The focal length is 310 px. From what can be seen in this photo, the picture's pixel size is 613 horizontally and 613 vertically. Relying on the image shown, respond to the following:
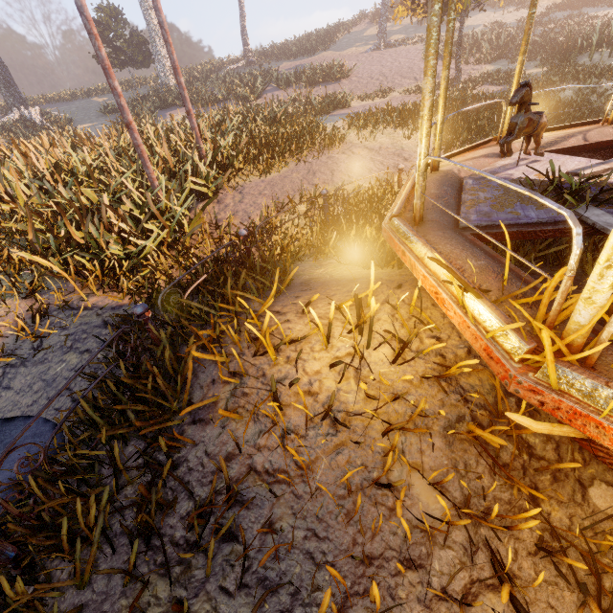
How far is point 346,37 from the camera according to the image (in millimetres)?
33438

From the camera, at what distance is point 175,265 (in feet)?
18.6

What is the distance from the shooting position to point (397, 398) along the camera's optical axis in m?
1.97

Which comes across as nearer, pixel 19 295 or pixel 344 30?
pixel 19 295

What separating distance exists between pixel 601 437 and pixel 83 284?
6.29m

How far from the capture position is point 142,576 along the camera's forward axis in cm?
173

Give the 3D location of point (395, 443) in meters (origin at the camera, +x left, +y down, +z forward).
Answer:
(-0.50, 0.78, 1.73)

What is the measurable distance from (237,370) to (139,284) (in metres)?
3.30

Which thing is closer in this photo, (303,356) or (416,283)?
(303,356)

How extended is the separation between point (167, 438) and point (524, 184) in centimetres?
474

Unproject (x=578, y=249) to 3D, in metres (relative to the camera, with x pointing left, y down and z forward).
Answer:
(-1.22, -0.26, 1.38)

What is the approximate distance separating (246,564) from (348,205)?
20.3ft

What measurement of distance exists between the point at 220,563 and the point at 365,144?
9.54m

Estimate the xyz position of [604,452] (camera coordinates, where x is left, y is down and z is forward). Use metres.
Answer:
(-1.74, 0.85, 1.79)

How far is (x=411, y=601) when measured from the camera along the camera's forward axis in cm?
155

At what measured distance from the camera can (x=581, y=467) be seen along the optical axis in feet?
5.98

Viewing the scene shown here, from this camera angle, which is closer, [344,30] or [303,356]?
[303,356]

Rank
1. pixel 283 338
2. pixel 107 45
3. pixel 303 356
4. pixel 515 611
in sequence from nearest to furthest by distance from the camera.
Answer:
pixel 515 611 < pixel 303 356 < pixel 283 338 < pixel 107 45

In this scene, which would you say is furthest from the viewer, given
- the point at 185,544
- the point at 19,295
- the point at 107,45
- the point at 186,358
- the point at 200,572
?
the point at 107,45

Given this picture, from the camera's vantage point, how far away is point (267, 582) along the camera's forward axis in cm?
167

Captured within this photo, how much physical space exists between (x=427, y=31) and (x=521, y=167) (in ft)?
9.93

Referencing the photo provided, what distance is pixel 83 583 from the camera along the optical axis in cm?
173

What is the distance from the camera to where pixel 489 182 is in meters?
4.00
